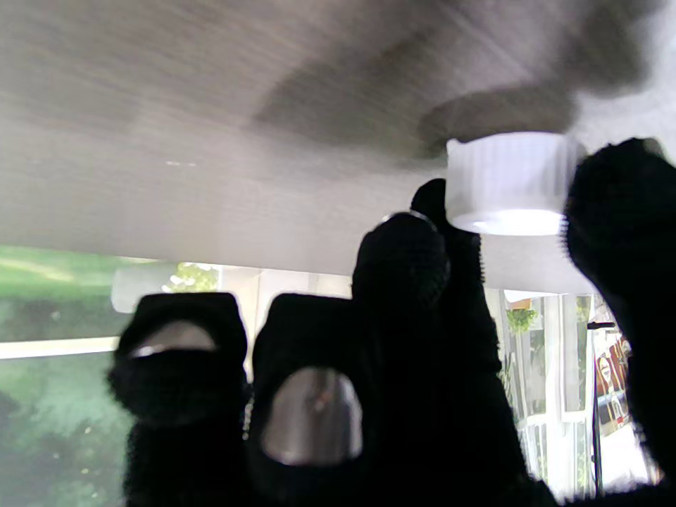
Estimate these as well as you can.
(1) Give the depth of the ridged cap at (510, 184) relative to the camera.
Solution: 0.077 m
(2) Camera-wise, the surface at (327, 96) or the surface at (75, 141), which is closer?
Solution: the surface at (327, 96)
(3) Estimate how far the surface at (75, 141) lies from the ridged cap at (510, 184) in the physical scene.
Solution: 0.102 m
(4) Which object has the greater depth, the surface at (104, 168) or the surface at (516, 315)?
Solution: the surface at (516, 315)
